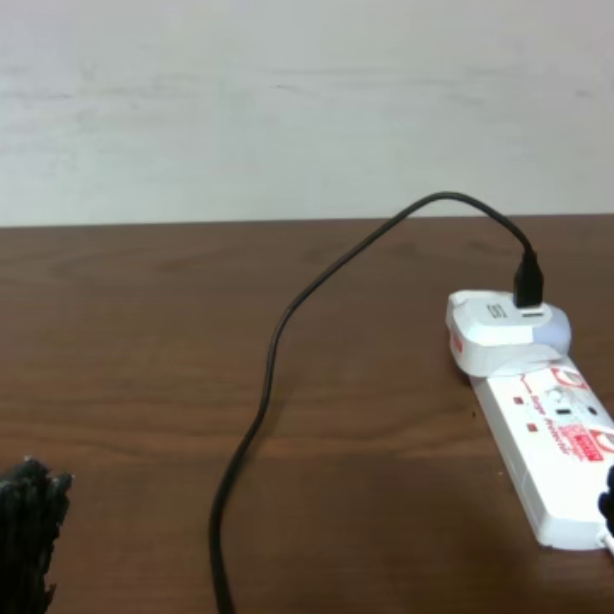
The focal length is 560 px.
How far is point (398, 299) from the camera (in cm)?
47.6
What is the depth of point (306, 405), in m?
0.364
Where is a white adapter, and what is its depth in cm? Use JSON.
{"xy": [553, 427], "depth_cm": 30.5}
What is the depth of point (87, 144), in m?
0.574
